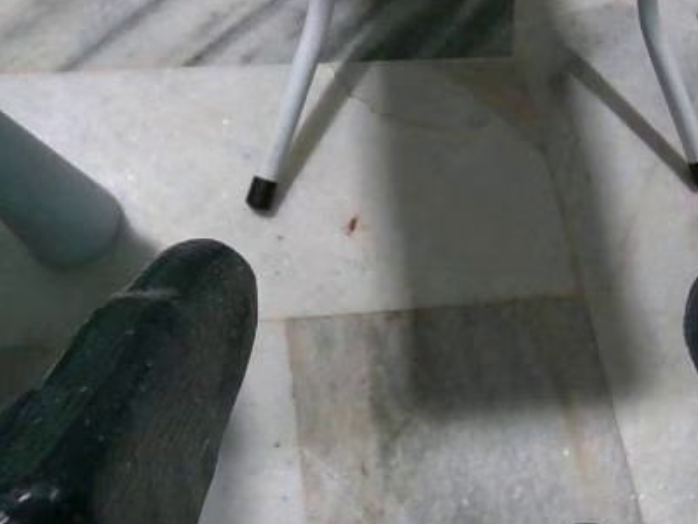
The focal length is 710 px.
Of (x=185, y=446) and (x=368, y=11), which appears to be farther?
(x=368, y=11)

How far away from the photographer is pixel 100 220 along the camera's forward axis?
718 mm

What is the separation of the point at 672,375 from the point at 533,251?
19.4cm

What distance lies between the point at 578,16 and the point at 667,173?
0.230 m

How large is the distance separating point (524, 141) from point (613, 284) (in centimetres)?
19.1

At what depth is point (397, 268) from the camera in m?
0.740

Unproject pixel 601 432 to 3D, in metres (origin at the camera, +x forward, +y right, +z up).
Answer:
(0.694, 0.253, -0.171)

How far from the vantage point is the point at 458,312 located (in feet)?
2.385

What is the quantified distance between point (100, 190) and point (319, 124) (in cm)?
23.6

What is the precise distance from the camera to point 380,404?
27.30 inches

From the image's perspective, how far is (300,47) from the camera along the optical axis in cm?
71.5

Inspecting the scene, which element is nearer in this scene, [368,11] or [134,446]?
[134,446]

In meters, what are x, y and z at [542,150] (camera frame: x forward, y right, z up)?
(0.793, 0.223, 0.128)

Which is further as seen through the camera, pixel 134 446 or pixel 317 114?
pixel 317 114

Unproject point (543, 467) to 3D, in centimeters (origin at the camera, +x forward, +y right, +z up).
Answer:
(68.0, 19.0, -19.9)

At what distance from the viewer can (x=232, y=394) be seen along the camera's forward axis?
0.100 metres

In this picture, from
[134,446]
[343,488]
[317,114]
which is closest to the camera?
[134,446]

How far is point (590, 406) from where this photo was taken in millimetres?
702

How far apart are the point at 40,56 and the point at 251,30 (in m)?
0.232

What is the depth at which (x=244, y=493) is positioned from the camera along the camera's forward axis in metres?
0.664

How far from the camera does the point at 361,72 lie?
0.814 metres

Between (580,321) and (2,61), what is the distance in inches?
27.14

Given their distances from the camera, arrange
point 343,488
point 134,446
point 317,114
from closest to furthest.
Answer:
point 134,446
point 343,488
point 317,114
